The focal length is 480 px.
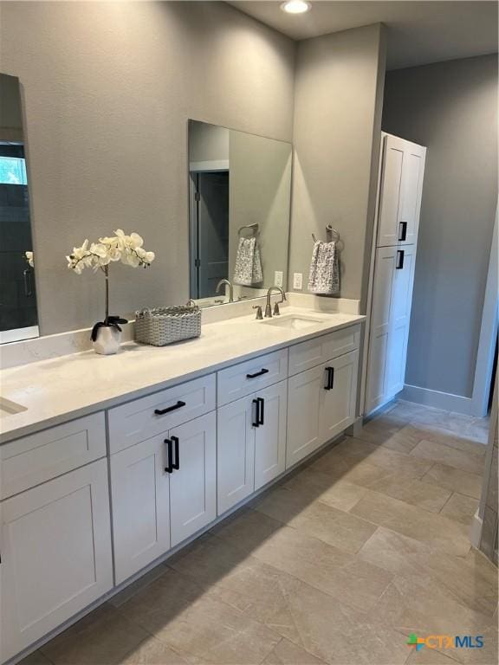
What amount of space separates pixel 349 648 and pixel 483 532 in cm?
92

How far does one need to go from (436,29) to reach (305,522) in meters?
3.00

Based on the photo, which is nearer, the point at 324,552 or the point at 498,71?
the point at 324,552

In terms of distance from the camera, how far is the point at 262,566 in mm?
2117

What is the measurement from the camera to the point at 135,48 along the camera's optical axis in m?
2.22

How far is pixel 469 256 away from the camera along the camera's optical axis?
3.72 m

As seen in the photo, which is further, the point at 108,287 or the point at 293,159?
the point at 293,159

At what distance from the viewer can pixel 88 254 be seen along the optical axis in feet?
6.64

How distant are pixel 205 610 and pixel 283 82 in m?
3.04

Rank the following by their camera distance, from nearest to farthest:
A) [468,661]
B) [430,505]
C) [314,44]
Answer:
[468,661]
[430,505]
[314,44]

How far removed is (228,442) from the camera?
224 cm

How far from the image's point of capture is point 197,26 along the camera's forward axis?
8.23 feet

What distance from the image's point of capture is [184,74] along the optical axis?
2.50 metres

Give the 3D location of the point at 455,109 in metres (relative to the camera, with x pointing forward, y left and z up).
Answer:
(3.61, -1.54, 1.67)

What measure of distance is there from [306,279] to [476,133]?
166 centimetres

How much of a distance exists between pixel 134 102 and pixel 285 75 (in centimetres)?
135

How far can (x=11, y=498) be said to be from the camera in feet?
4.65

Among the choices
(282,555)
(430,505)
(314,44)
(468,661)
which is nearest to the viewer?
(468,661)

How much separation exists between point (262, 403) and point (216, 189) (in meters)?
1.29

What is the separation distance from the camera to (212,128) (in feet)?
8.91

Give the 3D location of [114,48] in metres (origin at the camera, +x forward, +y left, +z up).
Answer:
(2.14, 0.60, 1.26)

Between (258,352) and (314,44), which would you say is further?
(314,44)

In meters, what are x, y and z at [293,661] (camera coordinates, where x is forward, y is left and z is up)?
(1.66, -0.15, -1.13)
